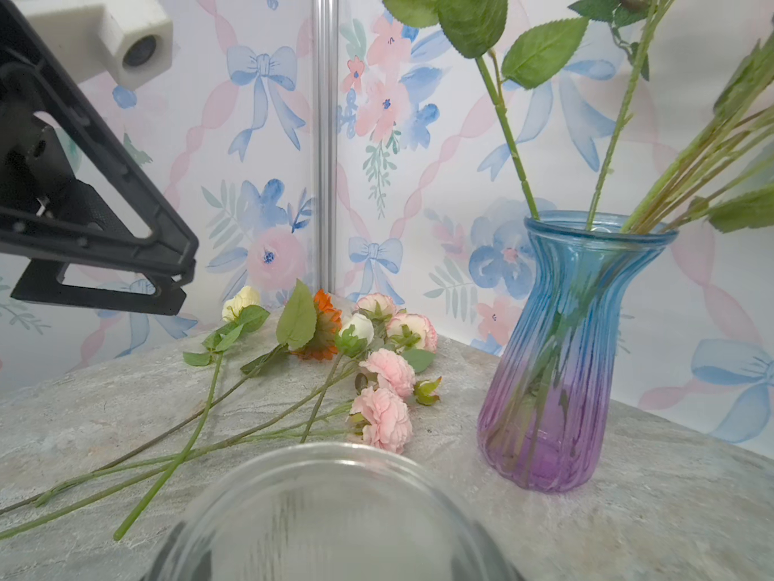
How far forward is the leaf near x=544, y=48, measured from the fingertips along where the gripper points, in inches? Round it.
About 10 inches.

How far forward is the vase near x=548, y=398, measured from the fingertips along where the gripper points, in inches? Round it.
About 8 inches.

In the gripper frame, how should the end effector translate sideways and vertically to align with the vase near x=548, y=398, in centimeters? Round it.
Right: 19 centimeters / down: 10 centimeters.

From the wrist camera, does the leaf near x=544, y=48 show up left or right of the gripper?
Right.

